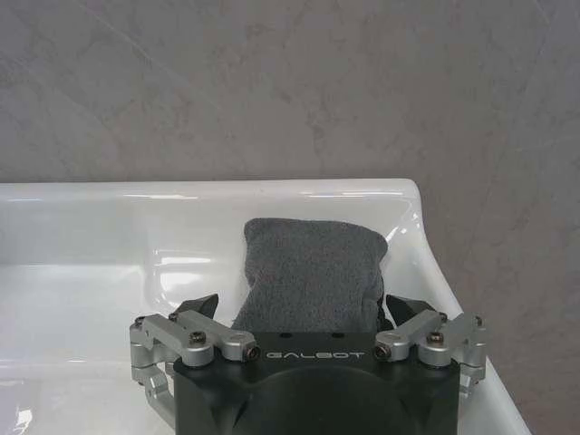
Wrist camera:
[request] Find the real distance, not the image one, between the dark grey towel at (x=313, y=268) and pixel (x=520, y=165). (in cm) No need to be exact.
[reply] Somewhere around 21 centimeters.
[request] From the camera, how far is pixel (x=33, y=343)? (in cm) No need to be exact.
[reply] It's about 24 centimeters away.
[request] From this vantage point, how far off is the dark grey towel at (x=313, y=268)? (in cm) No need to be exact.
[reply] About 23 centimeters from the camera.
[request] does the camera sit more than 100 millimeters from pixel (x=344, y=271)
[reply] Yes.
